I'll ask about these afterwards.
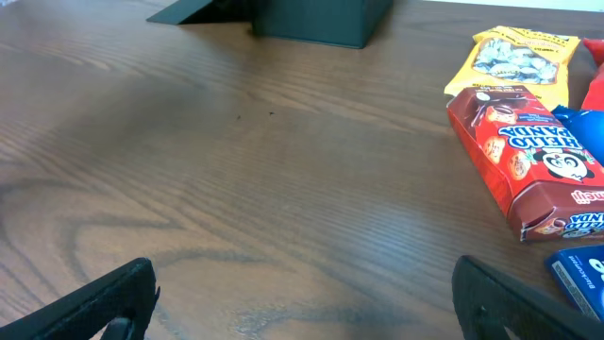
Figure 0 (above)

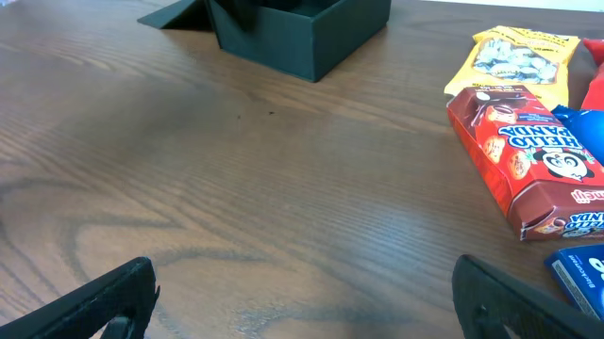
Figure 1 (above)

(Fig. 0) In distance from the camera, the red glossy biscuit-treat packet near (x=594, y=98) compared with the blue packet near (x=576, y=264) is farther.
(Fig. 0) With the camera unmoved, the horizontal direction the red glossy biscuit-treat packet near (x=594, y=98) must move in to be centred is left.
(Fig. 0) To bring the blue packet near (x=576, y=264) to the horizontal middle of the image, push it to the left.
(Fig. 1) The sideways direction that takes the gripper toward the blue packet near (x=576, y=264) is right.
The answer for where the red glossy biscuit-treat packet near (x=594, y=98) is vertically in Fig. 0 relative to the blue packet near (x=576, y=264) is up.
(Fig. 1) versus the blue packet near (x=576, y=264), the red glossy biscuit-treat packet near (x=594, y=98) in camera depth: farther
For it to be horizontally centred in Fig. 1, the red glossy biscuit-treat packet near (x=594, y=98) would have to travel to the left.
